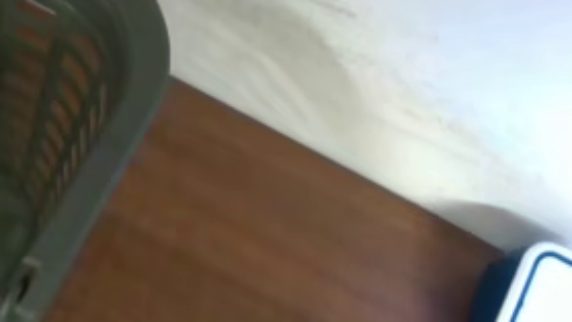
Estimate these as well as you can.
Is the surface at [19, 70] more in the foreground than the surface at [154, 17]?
No
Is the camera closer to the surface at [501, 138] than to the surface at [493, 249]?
Yes
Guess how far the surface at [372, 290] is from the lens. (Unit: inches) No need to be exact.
Approximately 24 inches
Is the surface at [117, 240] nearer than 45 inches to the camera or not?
Yes
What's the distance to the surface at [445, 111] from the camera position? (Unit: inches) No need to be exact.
Approximately 22 inches
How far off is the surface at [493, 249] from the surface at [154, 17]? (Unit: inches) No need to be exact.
Approximately 19 inches
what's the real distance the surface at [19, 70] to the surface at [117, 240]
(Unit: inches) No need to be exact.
Approximately 8 inches
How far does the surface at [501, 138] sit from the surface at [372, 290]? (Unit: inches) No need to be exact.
Approximately 7 inches
